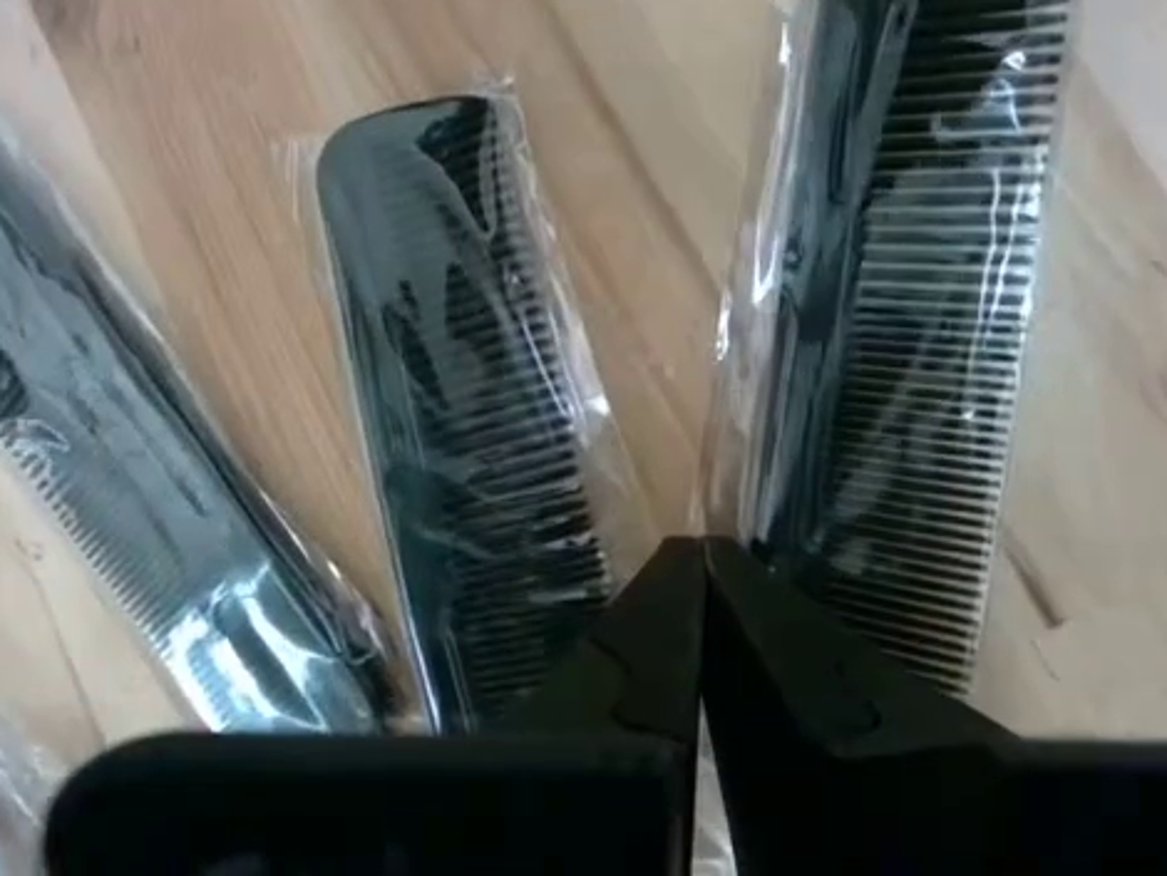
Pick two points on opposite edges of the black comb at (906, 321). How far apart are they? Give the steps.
Actual size ≈ 2.1 cm
Endpoints: (839, 311), (1021, 339)
Size in the image = sqrt((1021 - 839)^2 + (339 - 311)^2) = 184 px
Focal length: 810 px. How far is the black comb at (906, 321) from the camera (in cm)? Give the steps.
Depth = focal length * actual size / size in the image = 810 * 2.1 / 184 = 9.2 cm
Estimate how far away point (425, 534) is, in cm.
11.1
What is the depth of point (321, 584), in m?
0.115
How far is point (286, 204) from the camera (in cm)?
11.5
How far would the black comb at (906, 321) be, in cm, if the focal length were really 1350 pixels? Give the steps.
Depth = focal length * actual size / size in the image = 1350 * 2.1 / 184 = 15.4 cm
